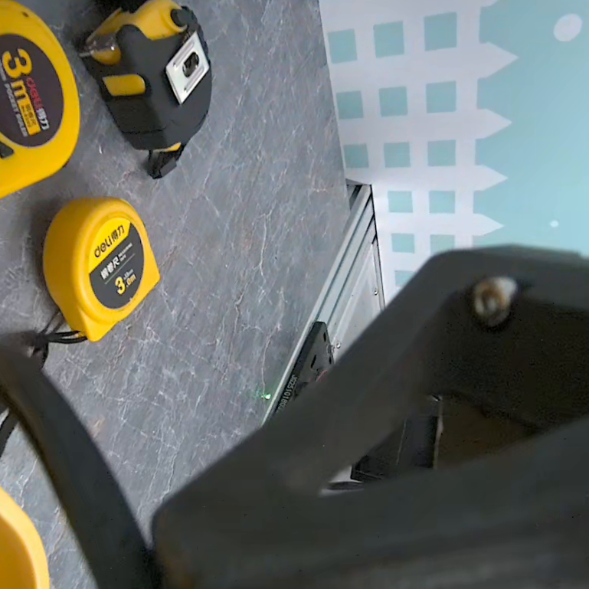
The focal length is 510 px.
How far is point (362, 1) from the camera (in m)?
0.461
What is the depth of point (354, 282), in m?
0.612
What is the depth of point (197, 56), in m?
0.263
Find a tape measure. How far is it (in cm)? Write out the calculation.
Pixel: (102, 272)
Edge pixels: (58, 213), (135, 308)
Apparent size = sqrt((135 - 58)^2 + (308 - 213)^2) = 122 px
True size ≈ 5.4 cm
Depth = focal length * true size / apparent size = 510 * 5.4 / 122 = 22.6 cm
